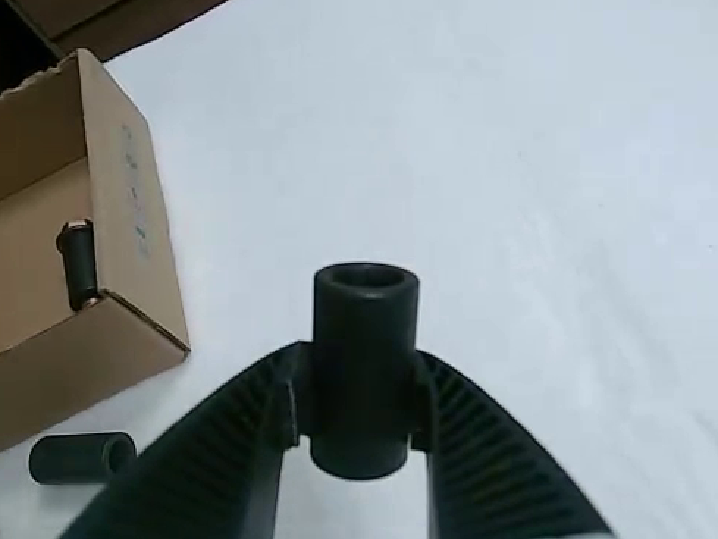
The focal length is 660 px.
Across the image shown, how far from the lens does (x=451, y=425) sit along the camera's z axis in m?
0.107

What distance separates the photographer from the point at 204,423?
10.8 centimetres

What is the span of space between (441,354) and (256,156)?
14.6cm

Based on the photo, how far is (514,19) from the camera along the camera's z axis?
1.022 feet

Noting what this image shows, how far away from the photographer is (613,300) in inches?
8.82

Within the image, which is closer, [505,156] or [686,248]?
[686,248]

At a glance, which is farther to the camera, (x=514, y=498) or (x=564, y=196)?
(x=564, y=196)

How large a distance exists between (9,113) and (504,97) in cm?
24.1

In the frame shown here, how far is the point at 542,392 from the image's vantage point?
0.708 ft

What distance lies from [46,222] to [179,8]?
0.913 m

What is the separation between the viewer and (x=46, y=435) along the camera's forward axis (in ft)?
0.908

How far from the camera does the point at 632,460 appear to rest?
0.643ft

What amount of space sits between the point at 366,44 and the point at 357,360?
9.88 inches

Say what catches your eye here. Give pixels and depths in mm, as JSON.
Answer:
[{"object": "upright black sleeve", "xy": [364, 304], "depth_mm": 121}, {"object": "loose sleeve", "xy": [81, 456], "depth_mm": 245}, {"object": "cardboard box", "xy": [121, 210], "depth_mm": 272}]

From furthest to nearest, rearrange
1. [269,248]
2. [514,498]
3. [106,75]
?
1. [106,75]
2. [269,248]
3. [514,498]

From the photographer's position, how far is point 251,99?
34.6 cm

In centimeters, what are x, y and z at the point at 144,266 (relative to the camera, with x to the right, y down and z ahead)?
(-8.6, -0.1, 26.9)

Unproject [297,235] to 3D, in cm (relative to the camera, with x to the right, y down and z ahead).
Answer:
(-2.7, -1.5, 28.8)
